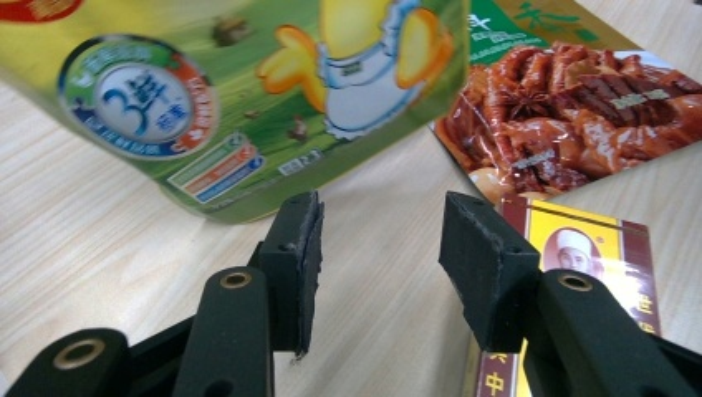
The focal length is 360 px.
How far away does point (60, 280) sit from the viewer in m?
0.169

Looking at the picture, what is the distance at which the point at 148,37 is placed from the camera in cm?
10.2

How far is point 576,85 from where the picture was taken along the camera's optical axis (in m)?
0.209

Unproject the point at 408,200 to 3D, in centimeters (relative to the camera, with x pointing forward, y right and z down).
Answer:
(18.6, 3.0, 0.2)

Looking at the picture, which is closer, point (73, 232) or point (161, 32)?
point (161, 32)

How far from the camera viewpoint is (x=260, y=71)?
0.398ft

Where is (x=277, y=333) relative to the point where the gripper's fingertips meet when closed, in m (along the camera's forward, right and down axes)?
(-0.038, -0.026, 0.022)

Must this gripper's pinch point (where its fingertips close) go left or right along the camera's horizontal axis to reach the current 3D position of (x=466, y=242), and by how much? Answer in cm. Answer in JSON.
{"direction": "right", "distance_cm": 1.7}

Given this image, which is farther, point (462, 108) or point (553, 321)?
point (462, 108)

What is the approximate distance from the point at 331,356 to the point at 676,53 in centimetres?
29.5

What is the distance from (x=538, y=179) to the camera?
0.178 m

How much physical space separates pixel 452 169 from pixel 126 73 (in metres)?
0.153

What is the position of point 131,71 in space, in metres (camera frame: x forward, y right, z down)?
(0.106, -0.065, -0.038)

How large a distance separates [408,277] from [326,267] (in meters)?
0.038

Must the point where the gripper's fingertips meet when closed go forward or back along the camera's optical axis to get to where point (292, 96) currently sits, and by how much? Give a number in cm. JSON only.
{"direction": "forward", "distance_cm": 2.0}

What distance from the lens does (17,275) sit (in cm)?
17.1

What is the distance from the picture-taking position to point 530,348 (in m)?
0.071

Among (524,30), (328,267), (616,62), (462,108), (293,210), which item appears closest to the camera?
(293,210)

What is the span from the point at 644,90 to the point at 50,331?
13.15 inches

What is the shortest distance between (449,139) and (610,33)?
0.161 metres

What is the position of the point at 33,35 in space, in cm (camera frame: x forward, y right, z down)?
(9.3, -8.2, -4.2)

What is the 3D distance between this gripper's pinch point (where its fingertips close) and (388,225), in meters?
0.067

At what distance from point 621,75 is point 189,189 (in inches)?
9.96

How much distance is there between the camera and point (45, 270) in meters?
0.172

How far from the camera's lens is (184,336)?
6.6cm

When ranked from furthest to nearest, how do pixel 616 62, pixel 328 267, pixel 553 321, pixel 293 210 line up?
pixel 616 62
pixel 328 267
pixel 293 210
pixel 553 321
